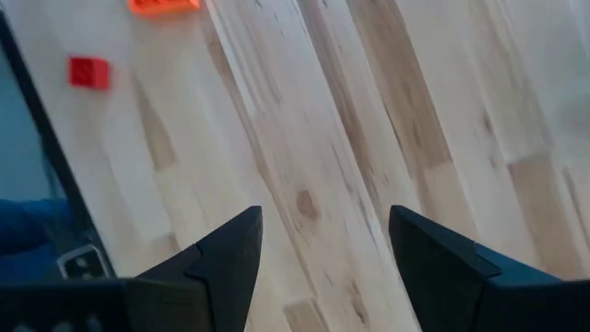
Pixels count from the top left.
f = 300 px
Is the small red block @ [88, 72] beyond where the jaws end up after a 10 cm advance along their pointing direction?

yes

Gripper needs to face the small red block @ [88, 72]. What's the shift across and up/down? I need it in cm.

Move 23.4 cm left and 3.9 cm up to align with the small red block @ [88, 72].

